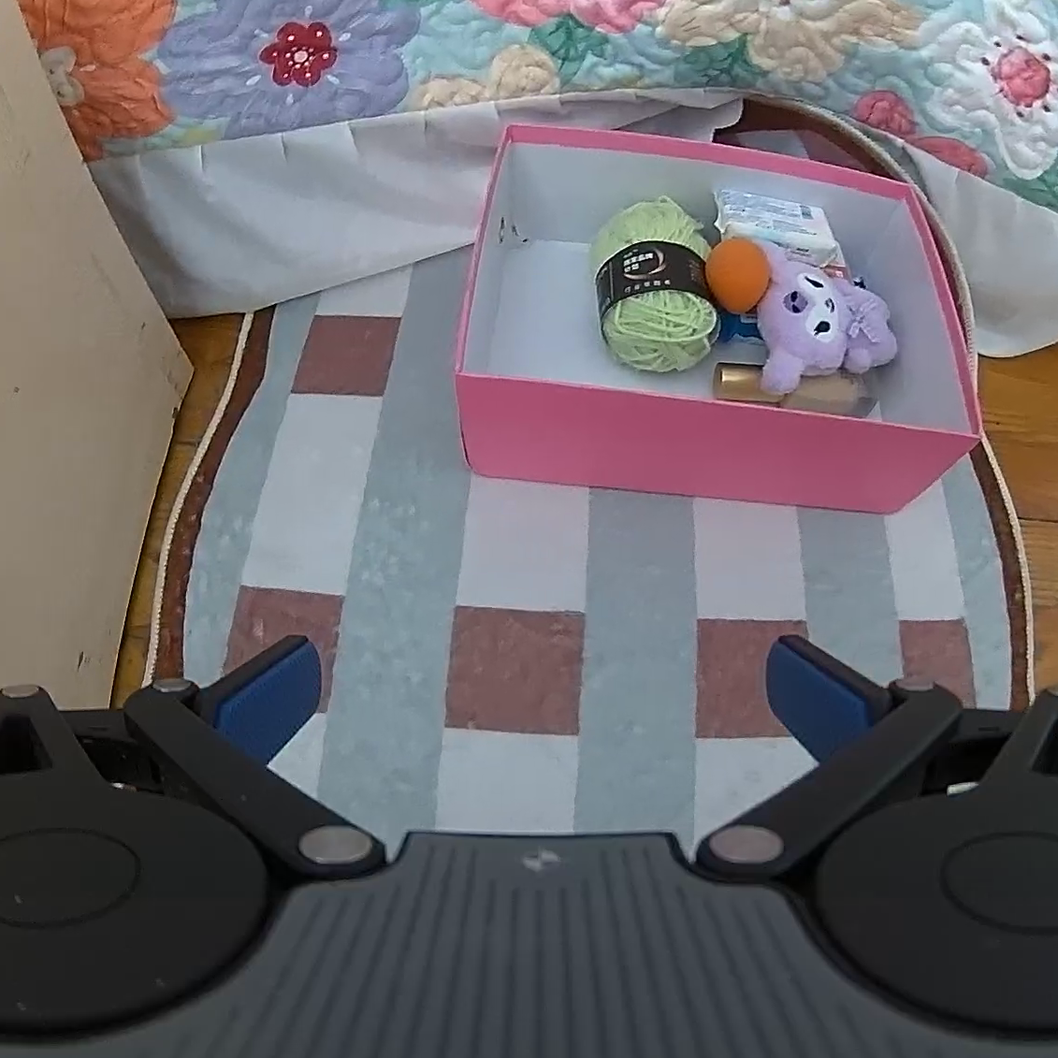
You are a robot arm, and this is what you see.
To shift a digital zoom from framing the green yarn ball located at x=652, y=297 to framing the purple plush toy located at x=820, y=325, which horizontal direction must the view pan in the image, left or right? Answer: right
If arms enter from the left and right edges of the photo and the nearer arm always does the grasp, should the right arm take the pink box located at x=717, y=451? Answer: yes
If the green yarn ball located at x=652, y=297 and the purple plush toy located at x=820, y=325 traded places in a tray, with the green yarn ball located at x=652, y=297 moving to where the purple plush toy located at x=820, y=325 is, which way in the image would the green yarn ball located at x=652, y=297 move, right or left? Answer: right
